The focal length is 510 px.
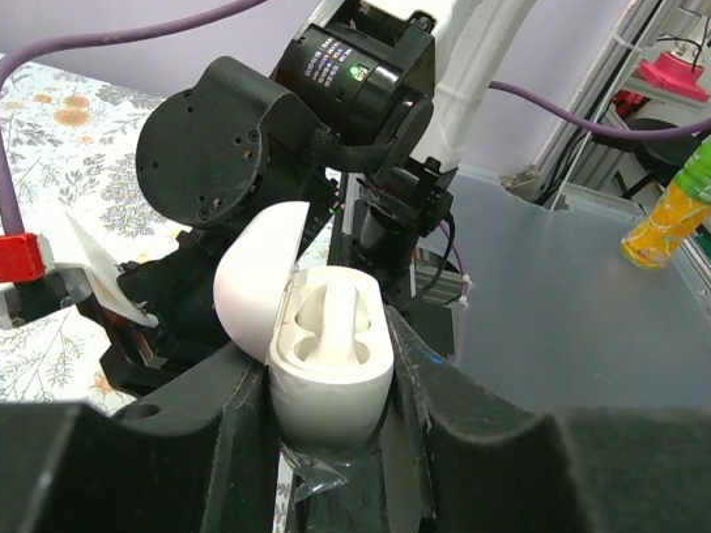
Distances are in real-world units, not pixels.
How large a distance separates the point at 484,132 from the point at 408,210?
36.8 centimetres

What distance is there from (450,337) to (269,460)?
429 millimetres

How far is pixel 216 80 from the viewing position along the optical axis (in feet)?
0.65

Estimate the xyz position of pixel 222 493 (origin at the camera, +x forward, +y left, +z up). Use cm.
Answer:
(6.5, 1.7, -2.9)

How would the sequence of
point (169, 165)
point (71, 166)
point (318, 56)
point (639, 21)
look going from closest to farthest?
point (169, 165) < point (318, 56) < point (71, 166) < point (639, 21)

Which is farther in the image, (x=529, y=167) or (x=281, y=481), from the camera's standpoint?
(x=529, y=167)

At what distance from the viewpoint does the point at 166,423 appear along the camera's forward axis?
6.7cm

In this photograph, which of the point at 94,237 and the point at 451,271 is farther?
the point at 451,271

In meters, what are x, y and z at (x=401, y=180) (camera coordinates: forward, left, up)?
(0.464, -0.042, 0.078)

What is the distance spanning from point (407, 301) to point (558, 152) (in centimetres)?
38.8

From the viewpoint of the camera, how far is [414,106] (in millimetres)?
262

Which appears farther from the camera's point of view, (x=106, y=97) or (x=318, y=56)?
(x=106, y=97)

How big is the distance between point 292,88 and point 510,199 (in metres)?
0.58

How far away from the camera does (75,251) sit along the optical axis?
0.721ft

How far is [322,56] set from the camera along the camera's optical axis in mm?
256

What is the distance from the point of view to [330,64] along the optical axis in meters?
0.25

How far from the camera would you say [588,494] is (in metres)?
0.03

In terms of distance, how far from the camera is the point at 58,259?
21.4 cm

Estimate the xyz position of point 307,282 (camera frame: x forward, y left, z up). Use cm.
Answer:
(11.3, 1.1, -0.4)

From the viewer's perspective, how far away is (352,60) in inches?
9.95

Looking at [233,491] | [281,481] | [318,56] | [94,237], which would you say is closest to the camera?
[233,491]

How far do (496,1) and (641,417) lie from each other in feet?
1.38

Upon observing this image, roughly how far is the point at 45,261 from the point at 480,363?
409 millimetres
